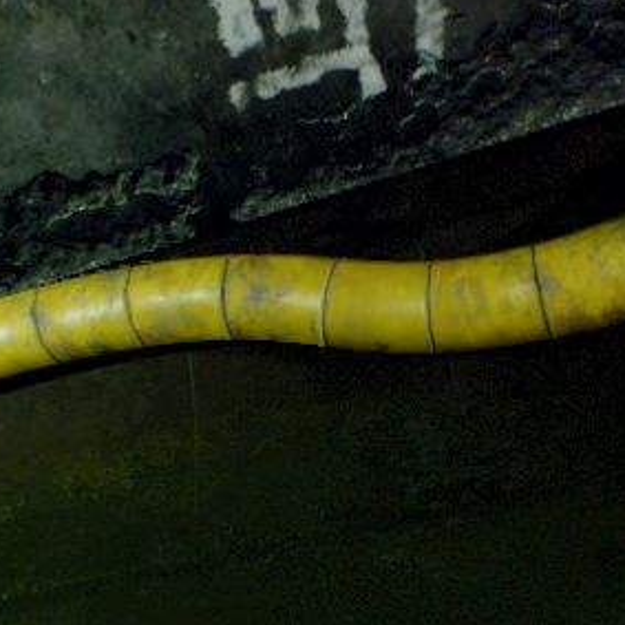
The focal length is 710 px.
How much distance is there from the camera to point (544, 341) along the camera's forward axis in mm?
2975

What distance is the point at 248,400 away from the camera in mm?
3395

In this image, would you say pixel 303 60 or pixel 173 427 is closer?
pixel 303 60

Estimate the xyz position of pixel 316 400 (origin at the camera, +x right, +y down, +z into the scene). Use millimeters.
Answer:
(20, 429, 3284)

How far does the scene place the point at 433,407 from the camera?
121 inches

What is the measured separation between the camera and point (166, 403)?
3.51 metres

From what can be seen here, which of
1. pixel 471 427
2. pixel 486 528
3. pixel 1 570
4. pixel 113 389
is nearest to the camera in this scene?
pixel 486 528

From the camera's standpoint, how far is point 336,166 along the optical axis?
3449mm

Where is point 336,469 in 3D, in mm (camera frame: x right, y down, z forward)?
(105, 695, 3019)

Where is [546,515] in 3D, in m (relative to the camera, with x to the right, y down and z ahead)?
(0.92, 0.81, 2.71)

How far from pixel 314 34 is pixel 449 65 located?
60cm

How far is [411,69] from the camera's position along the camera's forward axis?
3170 mm

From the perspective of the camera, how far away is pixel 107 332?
3349 mm

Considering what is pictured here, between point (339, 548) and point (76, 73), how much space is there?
228cm

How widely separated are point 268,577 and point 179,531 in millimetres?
454

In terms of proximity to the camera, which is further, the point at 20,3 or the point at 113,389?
the point at 113,389

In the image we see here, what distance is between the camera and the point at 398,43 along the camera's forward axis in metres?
3.09

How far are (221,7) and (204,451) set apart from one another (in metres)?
1.91

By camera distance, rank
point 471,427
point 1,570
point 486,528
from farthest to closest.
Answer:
point 1,570 → point 471,427 → point 486,528

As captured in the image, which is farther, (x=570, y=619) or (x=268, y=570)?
(x=268, y=570)

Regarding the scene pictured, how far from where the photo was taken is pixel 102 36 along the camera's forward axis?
301 cm

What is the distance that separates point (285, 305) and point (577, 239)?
1.23 metres

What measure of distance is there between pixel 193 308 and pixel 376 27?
1421mm
